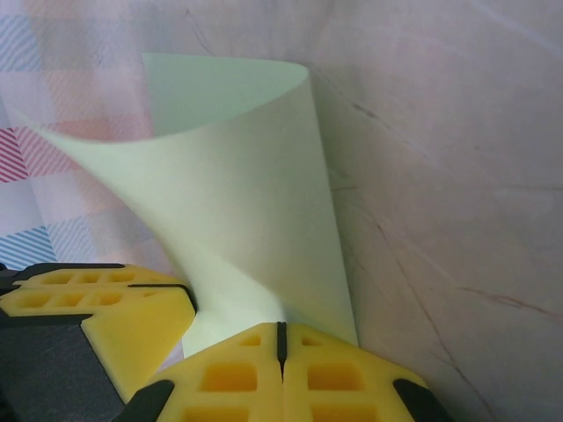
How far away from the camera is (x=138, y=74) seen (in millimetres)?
122

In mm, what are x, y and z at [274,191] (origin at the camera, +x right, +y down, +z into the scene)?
(-1, -4, 74)

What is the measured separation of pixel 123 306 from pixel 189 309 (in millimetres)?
27

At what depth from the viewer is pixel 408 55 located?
1.96 inches

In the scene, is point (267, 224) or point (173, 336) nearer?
point (267, 224)

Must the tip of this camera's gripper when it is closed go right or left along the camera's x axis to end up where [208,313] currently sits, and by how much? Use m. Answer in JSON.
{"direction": "left", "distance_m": 0.028}

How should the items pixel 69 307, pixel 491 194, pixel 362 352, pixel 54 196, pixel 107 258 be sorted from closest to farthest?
1. pixel 491 194
2. pixel 362 352
3. pixel 69 307
4. pixel 107 258
5. pixel 54 196

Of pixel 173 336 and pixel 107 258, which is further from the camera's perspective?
pixel 107 258

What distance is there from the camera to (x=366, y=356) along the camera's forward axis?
7.0 centimetres

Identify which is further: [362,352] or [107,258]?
[107,258]

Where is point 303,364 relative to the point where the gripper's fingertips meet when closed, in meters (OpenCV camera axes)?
(0.004, -0.005, -0.024)

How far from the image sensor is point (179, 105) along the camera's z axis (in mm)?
103

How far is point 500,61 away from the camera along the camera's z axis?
0.042 metres

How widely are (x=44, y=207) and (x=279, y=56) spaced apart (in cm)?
55.7

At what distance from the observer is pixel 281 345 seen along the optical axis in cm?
7.6

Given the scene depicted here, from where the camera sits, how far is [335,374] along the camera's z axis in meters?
0.071

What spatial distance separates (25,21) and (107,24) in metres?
0.168

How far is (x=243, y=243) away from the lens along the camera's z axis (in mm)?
90

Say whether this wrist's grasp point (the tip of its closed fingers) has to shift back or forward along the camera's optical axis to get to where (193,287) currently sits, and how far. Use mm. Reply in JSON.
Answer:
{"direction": "forward", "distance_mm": 42}

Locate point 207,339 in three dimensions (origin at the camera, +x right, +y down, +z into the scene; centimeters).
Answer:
(-2.9, 5.4, 14.5)

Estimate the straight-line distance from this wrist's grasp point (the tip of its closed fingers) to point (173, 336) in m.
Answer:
0.058

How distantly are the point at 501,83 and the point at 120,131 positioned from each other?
150 millimetres

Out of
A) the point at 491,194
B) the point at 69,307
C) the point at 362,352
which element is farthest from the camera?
the point at 69,307

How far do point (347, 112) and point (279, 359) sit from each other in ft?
0.164

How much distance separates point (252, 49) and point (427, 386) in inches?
2.99

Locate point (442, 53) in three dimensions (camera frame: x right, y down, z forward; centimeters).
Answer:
(2.2, -2.1, 4.6)

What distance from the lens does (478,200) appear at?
4.8 cm
